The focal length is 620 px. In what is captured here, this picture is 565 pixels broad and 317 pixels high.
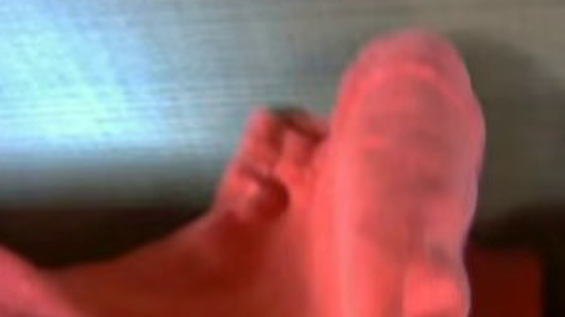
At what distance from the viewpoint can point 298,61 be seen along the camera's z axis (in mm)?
207

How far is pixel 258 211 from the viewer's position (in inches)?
8.37

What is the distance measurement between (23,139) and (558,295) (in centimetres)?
19.6

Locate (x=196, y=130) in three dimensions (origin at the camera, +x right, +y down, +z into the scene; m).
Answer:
(-0.028, -0.009, 0.221)

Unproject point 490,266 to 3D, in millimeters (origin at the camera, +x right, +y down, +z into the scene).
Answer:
(68, 36, 194)

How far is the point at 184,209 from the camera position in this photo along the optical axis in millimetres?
227

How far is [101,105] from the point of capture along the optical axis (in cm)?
23.0

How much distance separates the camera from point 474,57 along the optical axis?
0.623ft

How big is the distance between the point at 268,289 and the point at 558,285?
3.83 inches

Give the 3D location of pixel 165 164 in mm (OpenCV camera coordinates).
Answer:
(-39, 2, 226)

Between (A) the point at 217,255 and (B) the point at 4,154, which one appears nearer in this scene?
(A) the point at 217,255

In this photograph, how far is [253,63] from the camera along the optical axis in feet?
0.694

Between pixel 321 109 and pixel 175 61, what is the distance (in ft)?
0.172

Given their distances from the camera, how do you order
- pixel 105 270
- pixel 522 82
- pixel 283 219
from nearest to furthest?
pixel 522 82 < pixel 283 219 < pixel 105 270

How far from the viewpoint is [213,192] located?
0.223m

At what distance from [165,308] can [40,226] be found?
0.198 ft

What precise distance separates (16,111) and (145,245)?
0.066 meters

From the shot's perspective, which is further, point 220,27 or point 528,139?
point 220,27

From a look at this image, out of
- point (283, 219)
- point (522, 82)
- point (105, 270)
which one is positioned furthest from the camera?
point (105, 270)

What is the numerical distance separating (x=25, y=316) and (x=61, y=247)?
27 mm

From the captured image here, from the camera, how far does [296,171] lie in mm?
206

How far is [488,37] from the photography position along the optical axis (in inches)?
7.39

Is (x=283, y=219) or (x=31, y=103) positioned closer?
(x=283, y=219)
